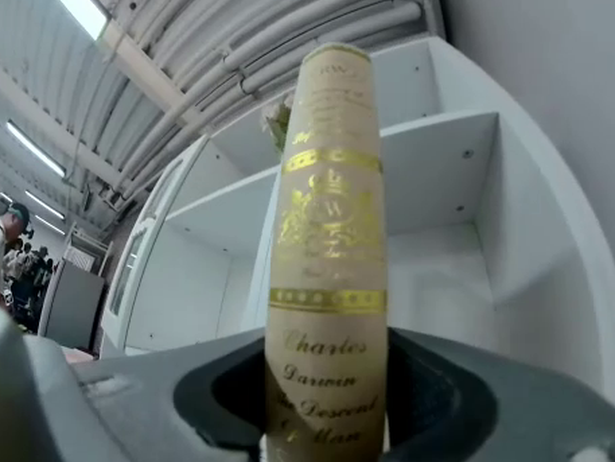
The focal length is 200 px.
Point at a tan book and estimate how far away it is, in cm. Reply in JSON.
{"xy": [324, 283], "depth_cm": 7.0}
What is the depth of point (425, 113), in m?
0.50
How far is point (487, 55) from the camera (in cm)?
61.6
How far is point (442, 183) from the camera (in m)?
0.29
